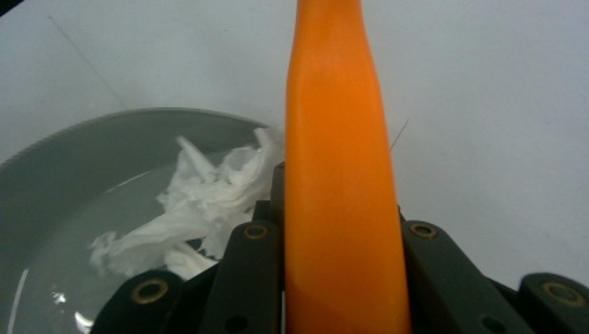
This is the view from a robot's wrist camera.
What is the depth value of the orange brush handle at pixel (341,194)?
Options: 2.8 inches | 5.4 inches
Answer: 2.8 inches
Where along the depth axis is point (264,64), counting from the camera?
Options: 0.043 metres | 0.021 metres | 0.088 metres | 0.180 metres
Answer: 0.180 metres
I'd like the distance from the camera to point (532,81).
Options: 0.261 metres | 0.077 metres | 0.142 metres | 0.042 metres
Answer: 0.142 metres
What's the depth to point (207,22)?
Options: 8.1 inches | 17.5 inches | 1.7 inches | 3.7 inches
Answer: 8.1 inches
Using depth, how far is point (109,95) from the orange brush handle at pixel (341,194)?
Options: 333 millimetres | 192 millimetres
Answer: 192 millimetres
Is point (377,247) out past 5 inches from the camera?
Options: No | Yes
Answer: No
